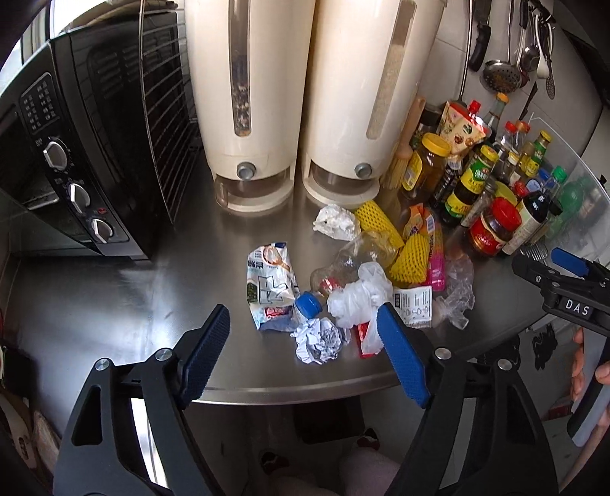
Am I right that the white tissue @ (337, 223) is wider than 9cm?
no

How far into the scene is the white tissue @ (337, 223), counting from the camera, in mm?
352mm

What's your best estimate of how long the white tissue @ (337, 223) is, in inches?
2.8in

